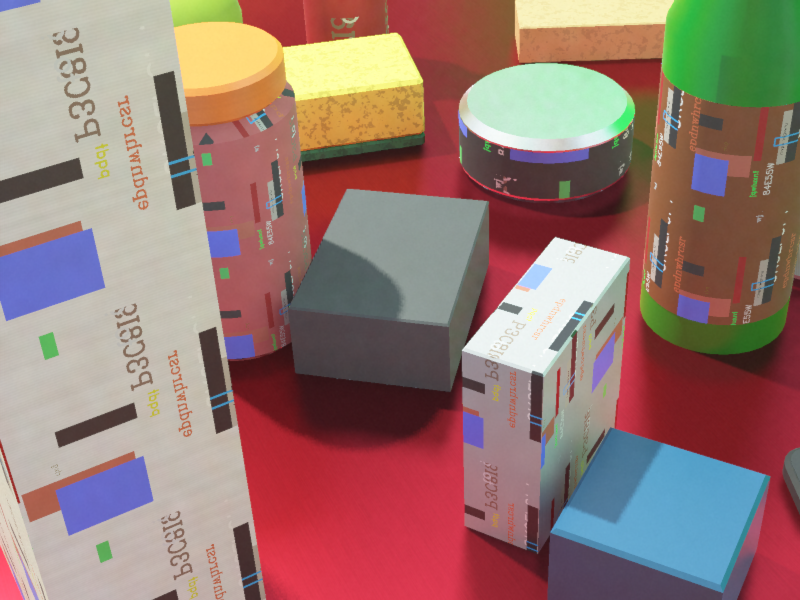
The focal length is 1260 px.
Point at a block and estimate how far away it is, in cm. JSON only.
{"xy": [656, 525], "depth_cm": 38.5}
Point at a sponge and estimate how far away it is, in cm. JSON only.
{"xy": [355, 96], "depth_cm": 62.3}
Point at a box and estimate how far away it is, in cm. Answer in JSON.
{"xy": [589, 30], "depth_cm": 70.5}
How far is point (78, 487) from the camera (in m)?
0.273
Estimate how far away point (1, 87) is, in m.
0.218
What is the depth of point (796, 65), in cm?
43.1
